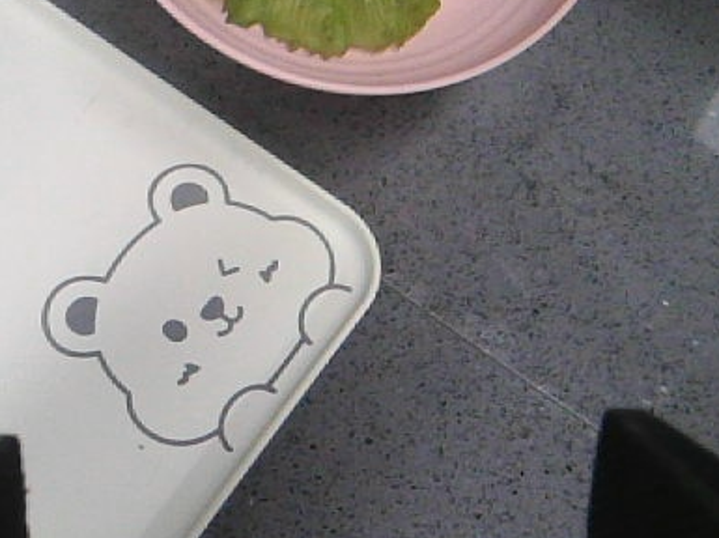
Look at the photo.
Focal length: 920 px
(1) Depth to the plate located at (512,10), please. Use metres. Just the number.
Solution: 0.421
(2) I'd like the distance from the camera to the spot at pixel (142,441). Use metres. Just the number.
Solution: 0.366
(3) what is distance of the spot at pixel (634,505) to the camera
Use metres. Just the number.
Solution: 0.110
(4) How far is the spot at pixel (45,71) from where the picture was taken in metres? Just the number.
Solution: 0.419
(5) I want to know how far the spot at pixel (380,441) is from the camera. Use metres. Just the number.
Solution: 0.384
